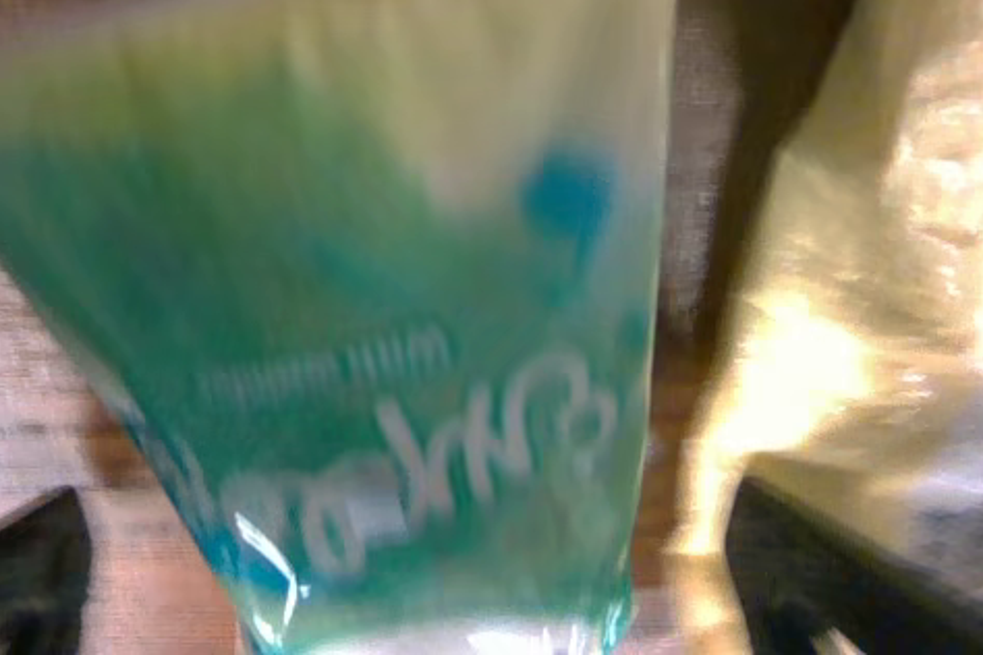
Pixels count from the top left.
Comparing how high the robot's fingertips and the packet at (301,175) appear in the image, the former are lower.
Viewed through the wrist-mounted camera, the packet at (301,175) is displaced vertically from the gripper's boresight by 5.1 cm up.
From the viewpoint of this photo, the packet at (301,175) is 7.0 cm away.
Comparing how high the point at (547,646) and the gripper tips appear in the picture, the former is lower.
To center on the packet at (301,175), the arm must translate left.
